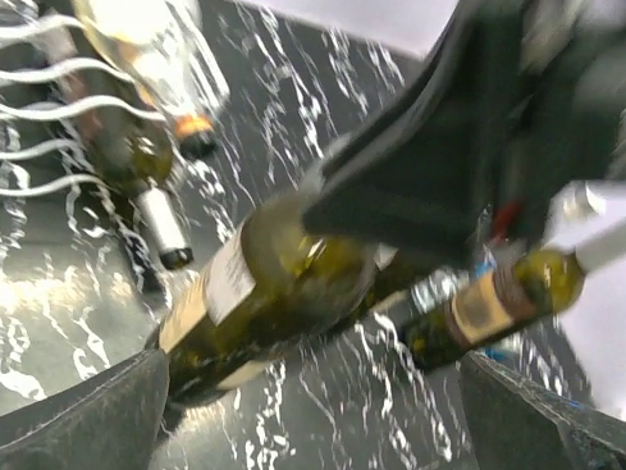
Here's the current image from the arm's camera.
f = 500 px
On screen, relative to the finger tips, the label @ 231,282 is higher.
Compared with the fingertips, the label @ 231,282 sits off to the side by 4 centimetres left.
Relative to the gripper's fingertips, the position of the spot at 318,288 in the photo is higher.
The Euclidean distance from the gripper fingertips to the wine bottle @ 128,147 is 37 centimetres.
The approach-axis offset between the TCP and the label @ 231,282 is 9 centimetres.
